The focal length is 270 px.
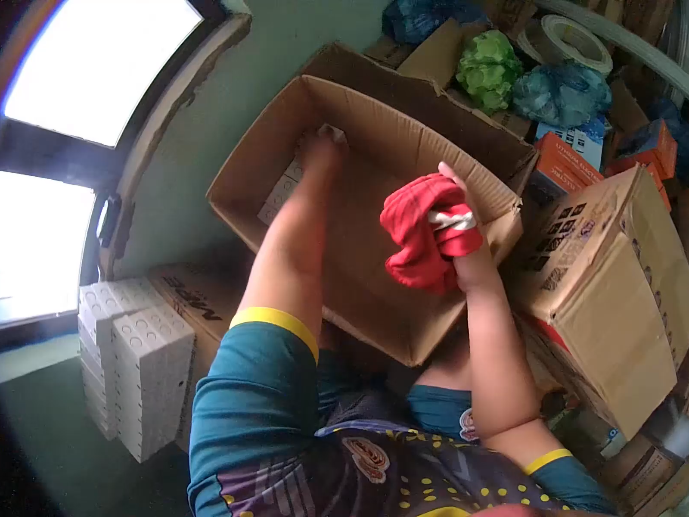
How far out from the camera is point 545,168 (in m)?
0.46

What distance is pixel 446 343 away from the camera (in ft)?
1.50

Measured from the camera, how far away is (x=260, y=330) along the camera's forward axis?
0.746 feet

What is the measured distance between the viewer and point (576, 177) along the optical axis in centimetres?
43.7

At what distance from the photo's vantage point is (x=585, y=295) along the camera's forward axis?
0.22 metres

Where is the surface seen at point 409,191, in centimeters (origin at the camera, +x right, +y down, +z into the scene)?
(6.6, -6.9, 26.3)

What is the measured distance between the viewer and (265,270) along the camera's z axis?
0.29 m

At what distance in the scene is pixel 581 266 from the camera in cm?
23.7

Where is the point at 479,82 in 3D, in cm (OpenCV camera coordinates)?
(37.0, -52.8, 57.5)

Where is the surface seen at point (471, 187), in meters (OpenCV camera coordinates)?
(0.215, -0.126, 0.410)

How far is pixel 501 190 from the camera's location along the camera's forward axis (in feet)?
1.14

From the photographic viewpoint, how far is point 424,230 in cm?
27.1

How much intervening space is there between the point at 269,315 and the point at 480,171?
1.167ft
